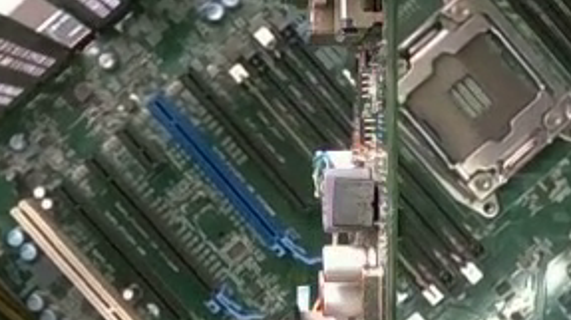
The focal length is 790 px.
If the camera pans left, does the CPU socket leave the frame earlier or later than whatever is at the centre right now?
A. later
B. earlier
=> B. earlier
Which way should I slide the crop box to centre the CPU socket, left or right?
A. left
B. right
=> B. right
